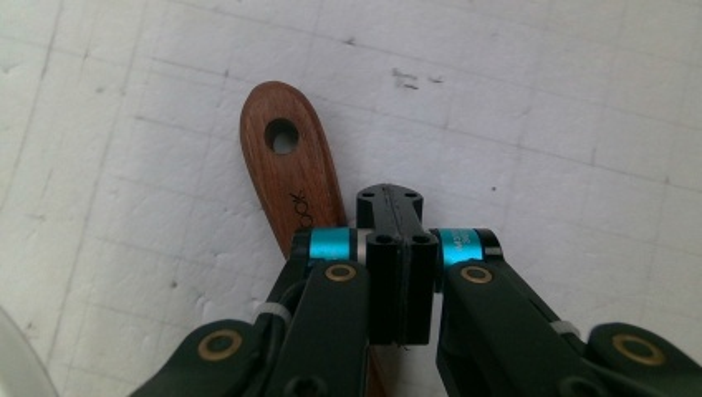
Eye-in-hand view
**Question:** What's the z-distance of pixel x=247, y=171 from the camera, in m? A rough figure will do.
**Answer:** It's 0.11 m away.

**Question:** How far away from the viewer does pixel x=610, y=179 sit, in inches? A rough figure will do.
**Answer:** That's 4 in.

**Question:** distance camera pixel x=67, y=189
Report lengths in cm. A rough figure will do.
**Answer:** That's 11 cm.

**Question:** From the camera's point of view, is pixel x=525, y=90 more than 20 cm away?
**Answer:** No

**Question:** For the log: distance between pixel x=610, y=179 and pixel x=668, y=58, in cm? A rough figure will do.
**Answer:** Roughly 4 cm in a straight line.

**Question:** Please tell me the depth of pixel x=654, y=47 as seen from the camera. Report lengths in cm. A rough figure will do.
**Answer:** 11 cm, roughly.

